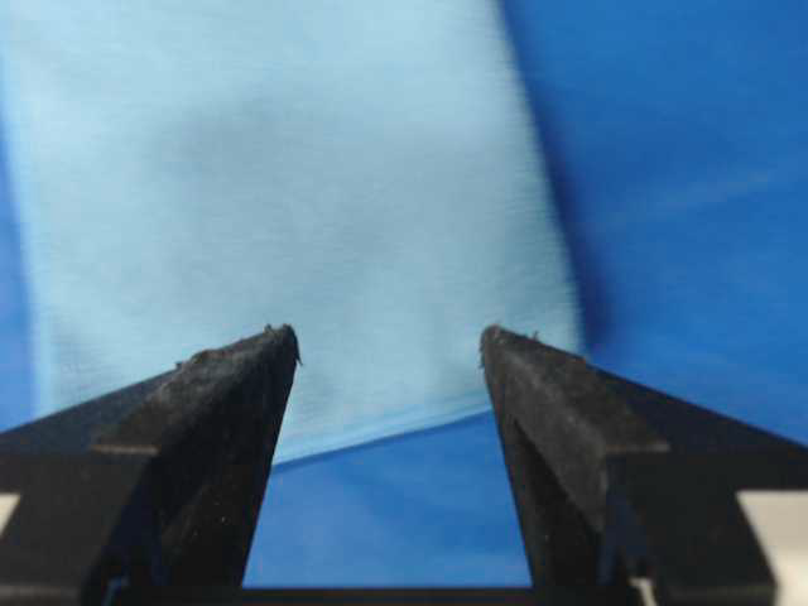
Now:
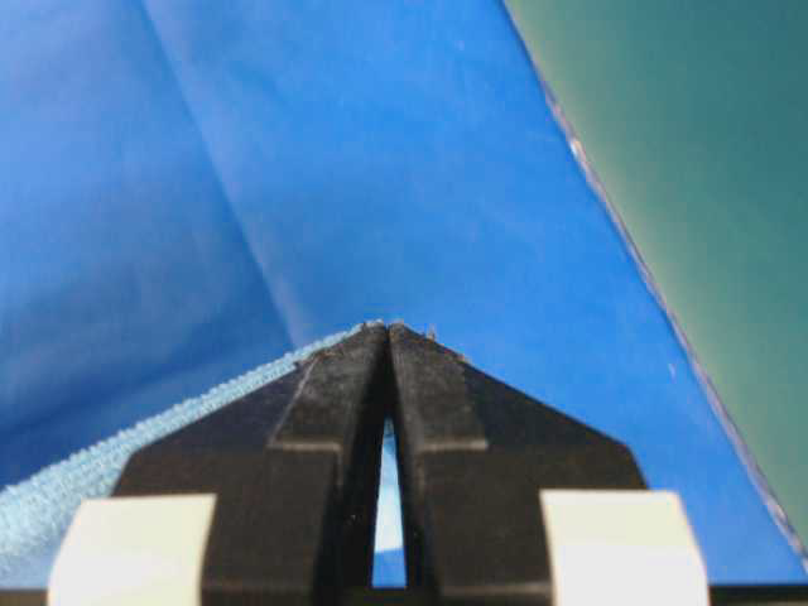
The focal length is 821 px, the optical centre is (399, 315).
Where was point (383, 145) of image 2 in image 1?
out of view
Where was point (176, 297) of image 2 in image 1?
[768, 45]
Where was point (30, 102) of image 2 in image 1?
out of view
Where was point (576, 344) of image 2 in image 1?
out of view
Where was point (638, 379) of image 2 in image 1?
out of view
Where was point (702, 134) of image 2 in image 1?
out of view
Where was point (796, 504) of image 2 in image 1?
out of view
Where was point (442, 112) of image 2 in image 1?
out of view
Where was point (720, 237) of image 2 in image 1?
out of view
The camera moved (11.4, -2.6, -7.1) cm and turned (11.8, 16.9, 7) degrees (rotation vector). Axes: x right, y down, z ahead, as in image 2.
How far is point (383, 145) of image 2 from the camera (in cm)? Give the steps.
Same point in image 1: out of view, so can't triangulate
Estimated depth: about 34.6 cm
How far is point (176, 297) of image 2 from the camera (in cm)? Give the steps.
Same point in image 1: (768, 45)
Lens distortion: small
Without the rotation = (768, 45) rotated by (-11.8, -16.9, -7) degrees = (473, 213)
Shift in x = 473 - 176 = 297 px
Pixels from centre = 473 - 399 = 74 px
Depth = (focal length * move right - pixels from centre * move ahead) / shift = (821 * 11.4 - 74 * (-7.1)) / 297 = (9359.4 - (-525.4)) / 297 = 9884.8 / 297 = 33.3 cm
